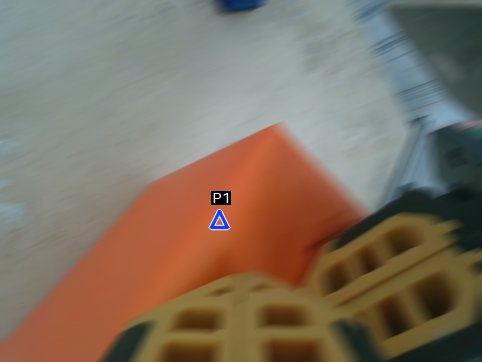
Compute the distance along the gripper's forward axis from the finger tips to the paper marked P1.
0.6 inches
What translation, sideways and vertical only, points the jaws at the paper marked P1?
0.3 inches left and 0.6 inches up
